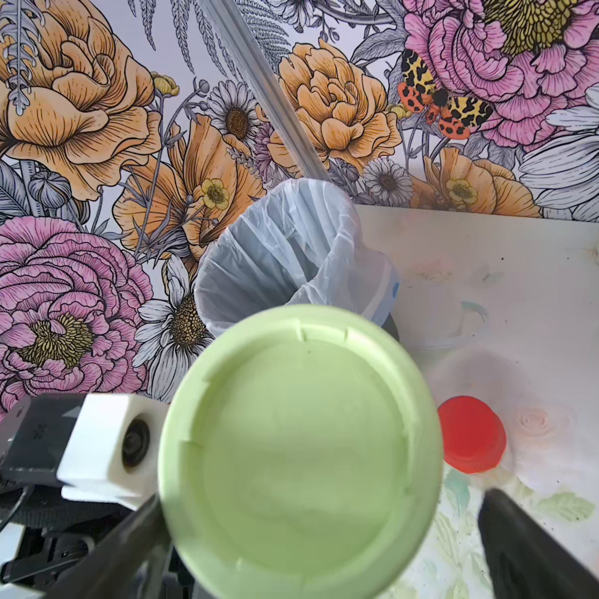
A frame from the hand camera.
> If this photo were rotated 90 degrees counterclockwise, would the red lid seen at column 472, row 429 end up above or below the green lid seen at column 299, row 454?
above
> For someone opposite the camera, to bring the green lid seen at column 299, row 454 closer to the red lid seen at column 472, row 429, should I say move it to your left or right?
left
